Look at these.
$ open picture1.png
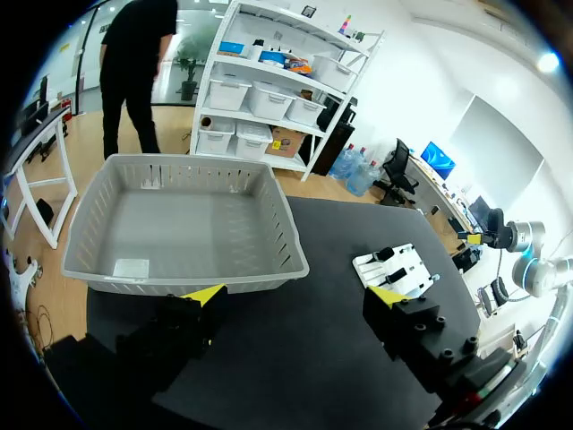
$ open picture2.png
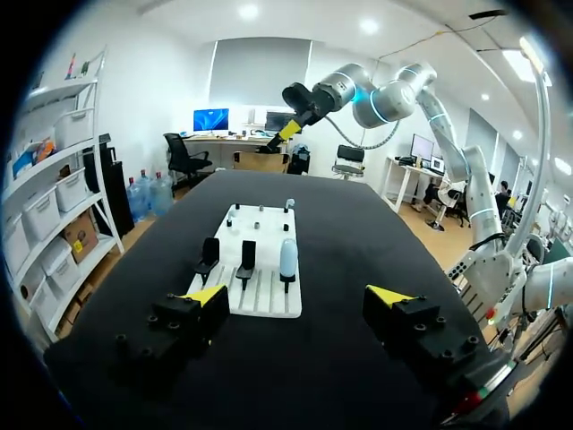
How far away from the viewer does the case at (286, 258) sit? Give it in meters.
0.24m.

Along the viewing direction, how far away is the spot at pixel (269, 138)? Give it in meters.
2.33m.

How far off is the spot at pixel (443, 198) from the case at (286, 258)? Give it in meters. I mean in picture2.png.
2.61m.

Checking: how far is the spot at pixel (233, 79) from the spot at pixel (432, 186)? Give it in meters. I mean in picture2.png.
3.48m.

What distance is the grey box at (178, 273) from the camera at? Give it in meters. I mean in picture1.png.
0.24m.

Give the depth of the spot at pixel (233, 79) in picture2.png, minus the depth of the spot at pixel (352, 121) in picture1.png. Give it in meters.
0.40m.

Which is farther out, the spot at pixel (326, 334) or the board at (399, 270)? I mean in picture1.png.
The board at (399, 270).

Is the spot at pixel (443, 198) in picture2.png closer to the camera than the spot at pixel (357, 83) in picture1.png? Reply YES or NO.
NO.

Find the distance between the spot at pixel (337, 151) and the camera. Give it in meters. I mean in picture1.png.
2.00m.

